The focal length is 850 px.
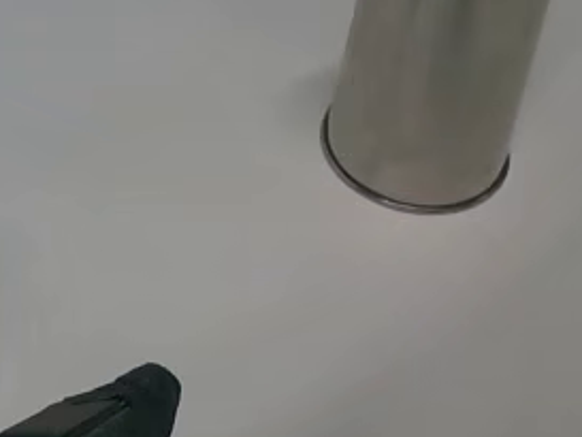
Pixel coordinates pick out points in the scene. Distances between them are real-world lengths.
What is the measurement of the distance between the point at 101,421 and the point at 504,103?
0.598ft

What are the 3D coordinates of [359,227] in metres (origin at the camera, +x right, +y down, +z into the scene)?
(0.020, 0.003, 0.245)

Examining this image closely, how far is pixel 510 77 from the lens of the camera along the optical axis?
0.233 metres

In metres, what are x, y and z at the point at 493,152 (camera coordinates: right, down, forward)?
(0.060, -0.020, 0.249)

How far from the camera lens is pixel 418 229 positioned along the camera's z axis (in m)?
0.245

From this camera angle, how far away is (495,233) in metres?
0.246

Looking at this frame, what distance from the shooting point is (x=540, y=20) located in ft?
0.752

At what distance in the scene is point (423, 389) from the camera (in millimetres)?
208

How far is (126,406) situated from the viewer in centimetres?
8.9

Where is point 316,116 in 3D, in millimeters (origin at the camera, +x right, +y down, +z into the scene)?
(9, -32, 274)

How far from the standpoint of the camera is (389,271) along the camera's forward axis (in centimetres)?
23.5

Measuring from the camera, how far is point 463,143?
9.42 inches

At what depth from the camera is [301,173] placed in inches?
10.17
